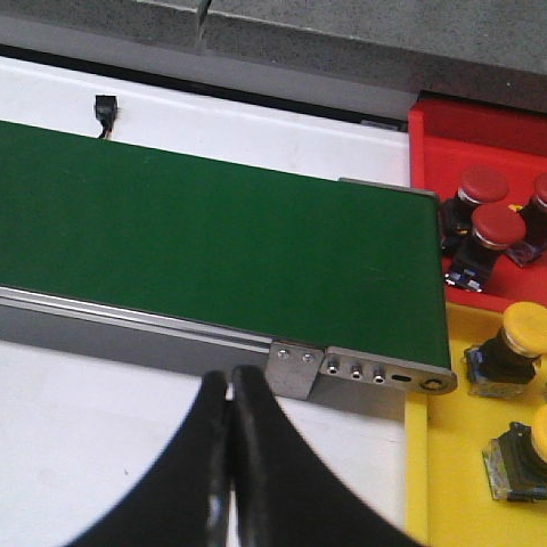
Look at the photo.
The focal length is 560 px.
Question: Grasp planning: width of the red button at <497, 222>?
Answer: The red button at <497, 222>: about 1.4 in.

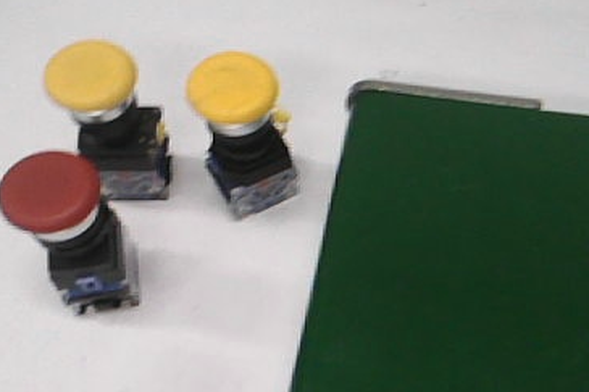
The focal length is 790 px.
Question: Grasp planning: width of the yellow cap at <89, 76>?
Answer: The yellow cap at <89, 76>: about 1.4 in.

